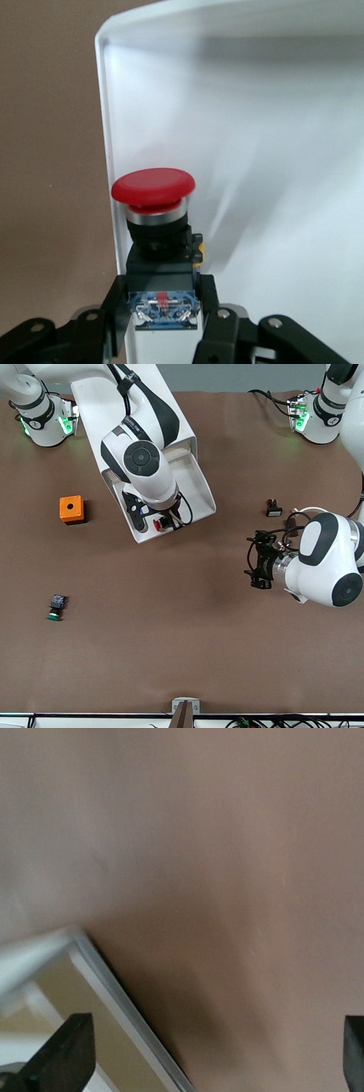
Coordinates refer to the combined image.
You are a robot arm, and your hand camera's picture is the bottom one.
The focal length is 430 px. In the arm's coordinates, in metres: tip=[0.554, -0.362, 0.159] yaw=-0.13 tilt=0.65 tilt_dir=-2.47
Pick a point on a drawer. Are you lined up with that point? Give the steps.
Drawer: at (115, 1022)
Where the gripper would land, going straight down: (342, 858)
Gap right in the picture ≈ -0.237 m
Gap up in the picture ≈ -0.260 m
Picture right, in the arm's axes = (cos(yaw), sin(yaw)) = (cos(-0.13), sin(-0.13)) = (0.992, -0.130)
Picture up, in the arm's axes = (-sin(yaw), cos(yaw)) = (0.130, 0.992)
Move = gap right × picture right + gap up × picture up = -0.237 × (0.992, -0.130) + (-0.260) × (0.130, 0.992) = (-0.269, -0.227) m
Target = tip + move = (0.554, -0.362) + (-0.269, -0.227) = (0.285, -0.589) m
Distance to move = √((-0.269)² + (-0.227)²) = 0.352 m
Lined up (within 0.02 m)? 0.352 ≥ 0.02, so no
